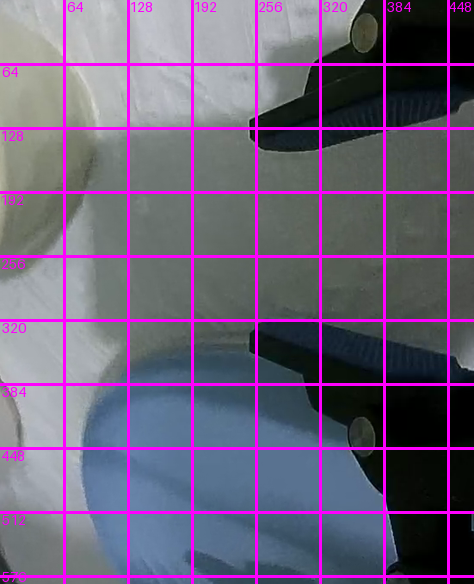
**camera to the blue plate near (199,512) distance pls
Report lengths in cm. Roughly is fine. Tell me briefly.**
Around 24 cm.

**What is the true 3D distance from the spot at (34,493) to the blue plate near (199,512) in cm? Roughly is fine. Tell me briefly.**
Approximately 16 cm.

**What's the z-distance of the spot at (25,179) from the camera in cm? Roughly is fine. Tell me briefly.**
16 cm.

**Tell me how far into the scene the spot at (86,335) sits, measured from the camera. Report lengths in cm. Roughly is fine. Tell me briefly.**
Roughly 26 cm from the viewpoint.

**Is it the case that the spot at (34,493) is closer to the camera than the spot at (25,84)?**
No.

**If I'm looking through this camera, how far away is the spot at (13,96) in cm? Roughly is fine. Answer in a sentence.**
The camera is 15 cm from the spot at (13,96).

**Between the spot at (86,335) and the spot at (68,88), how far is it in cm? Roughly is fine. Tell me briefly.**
Approximately 12 cm.

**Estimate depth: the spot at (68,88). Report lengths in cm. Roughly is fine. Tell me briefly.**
18 cm, roughly.

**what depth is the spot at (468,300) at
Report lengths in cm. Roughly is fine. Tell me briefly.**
Somewhere near 16 cm.

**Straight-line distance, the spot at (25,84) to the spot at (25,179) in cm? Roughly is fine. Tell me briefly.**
Straight line: 3 cm.

